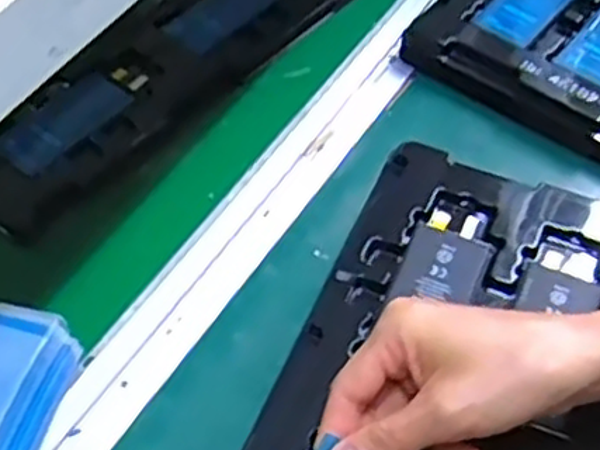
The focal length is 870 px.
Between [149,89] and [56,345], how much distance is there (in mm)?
216

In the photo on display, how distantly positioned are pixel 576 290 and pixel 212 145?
24.9 cm

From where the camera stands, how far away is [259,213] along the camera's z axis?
21.14 inches

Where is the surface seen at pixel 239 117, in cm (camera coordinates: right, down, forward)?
(-4.0, -7.0, 58.7)

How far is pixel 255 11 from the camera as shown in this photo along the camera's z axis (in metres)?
0.636

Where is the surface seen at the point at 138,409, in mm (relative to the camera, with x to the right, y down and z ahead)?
(-85, 97, 450)

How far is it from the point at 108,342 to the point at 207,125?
0.561 feet

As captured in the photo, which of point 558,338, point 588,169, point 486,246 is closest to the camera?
point 558,338

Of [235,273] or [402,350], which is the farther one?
[235,273]

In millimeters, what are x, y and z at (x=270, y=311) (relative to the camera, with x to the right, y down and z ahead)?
(-16, 48, 481)

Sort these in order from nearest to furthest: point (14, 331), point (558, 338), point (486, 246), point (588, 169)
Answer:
point (558, 338) → point (14, 331) → point (486, 246) → point (588, 169)

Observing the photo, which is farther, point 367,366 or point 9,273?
point 9,273

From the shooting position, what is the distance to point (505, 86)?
0.577m

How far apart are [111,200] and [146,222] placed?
0.083 feet

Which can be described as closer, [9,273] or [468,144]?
[9,273]

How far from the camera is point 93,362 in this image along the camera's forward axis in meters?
0.467

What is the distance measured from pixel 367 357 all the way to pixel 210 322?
5.33 inches

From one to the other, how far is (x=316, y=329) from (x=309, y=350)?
12 millimetres

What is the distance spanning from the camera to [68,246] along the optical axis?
529 millimetres

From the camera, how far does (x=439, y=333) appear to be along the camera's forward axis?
0.361m

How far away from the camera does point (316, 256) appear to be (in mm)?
505

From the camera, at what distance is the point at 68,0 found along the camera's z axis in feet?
1.089

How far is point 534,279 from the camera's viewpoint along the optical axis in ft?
1.544
